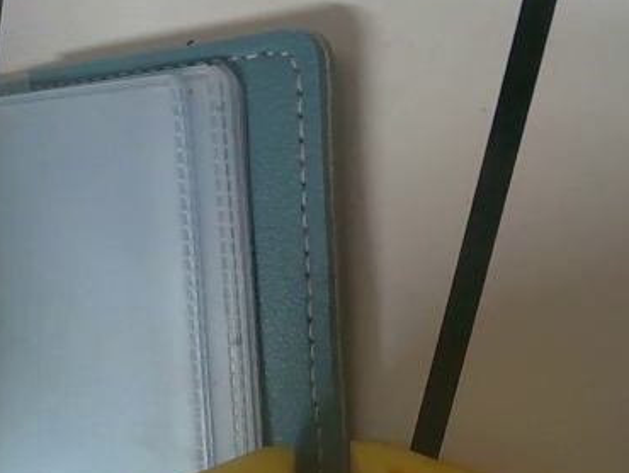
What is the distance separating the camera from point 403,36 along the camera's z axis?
0.086 m

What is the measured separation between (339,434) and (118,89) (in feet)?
0.191

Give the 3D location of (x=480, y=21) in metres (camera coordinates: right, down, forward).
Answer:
(0.020, -0.026, 0.081)

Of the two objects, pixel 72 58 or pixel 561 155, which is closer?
pixel 561 155

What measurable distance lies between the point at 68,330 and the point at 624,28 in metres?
0.090

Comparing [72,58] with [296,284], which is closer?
[296,284]

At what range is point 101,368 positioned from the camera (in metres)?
0.105

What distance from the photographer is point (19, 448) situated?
11.6cm

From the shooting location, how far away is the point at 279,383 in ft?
0.300

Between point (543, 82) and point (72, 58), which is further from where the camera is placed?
point (72, 58)

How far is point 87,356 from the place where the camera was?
0.106 meters

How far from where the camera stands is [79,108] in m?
0.102

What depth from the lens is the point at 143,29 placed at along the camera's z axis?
0.107 metres

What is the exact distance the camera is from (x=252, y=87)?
8.9 centimetres

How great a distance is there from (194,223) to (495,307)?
1.64 inches

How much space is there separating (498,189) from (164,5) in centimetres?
6.0

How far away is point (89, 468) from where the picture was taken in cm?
10.8

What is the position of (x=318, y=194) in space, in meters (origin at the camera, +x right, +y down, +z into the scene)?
(0.001, -0.005, 0.087)

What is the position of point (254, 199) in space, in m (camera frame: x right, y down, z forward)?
(-0.008, -0.005, 0.090)

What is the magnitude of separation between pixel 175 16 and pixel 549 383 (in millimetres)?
76
